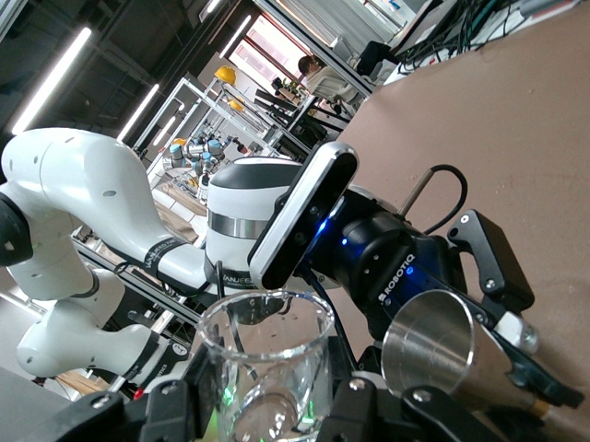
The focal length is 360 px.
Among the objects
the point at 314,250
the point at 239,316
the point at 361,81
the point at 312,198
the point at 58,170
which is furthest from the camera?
the point at 361,81

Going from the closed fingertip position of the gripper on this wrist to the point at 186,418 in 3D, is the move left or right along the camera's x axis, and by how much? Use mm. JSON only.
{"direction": "left", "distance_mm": 19}

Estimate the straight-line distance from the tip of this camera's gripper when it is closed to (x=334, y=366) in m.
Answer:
0.041

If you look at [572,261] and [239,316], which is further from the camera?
[572,261]

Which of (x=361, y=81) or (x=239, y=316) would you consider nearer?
(x=239, y=316)

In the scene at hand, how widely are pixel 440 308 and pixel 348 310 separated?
1.163 feet

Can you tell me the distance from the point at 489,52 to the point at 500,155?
36.3cm

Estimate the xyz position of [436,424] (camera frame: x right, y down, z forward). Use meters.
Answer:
(0.037, 0.054, 0.095)

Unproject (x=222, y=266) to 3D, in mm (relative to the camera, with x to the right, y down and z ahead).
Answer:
(-77, 46, 369)

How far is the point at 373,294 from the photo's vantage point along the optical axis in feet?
0.862

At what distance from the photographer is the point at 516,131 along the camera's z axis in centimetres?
47.9

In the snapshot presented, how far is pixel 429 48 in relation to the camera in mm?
1019

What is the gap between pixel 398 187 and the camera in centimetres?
67.7

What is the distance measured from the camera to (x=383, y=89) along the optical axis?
1245mm

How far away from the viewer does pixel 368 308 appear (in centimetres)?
27.3

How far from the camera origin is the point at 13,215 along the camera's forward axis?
1.561 feet

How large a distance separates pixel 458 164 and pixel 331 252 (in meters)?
0.372

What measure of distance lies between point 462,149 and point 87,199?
0.547m

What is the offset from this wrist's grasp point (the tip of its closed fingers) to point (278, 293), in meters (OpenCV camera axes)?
(0.002, -0.026, 0.007)

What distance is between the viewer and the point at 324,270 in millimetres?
283

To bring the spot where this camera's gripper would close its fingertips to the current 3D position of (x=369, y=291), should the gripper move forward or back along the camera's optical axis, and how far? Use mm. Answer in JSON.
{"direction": "forward", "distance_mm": 100}

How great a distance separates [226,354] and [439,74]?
930 mm

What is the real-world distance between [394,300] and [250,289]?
16.9 centimetres

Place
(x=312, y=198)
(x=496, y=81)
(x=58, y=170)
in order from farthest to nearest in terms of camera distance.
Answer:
(x=496, y=81), (x=58, y=170), (x=312, y=198)

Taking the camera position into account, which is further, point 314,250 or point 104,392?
point 314,250

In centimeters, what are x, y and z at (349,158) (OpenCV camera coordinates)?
(3.4, -4.2, 23.4)

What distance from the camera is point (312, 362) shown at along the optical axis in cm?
13.6
